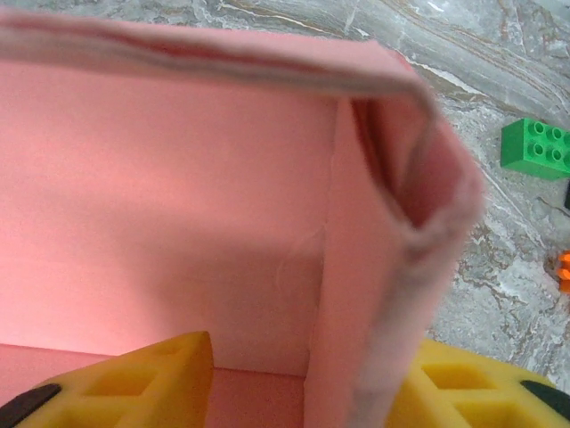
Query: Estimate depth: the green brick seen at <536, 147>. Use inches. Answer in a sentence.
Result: The camera is 9.5 inches from the green brick seen at <536, 147>.
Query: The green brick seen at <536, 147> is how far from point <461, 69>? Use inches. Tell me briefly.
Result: About 3.1 inches.
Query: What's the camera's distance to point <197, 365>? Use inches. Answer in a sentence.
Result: It's 3.2 inches away.
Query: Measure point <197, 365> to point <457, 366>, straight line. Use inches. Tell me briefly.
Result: Roughly 2.3 inches in a straight line.
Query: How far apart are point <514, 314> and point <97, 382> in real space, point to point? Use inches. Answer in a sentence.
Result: That's roughly 10.3 inches.
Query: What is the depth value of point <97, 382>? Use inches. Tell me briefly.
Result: Around 2.6 inches.
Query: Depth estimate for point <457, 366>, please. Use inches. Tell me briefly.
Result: 2.8 inches or so.
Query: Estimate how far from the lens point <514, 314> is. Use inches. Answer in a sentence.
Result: The camera is 9.4 inches from point <514, 314>.
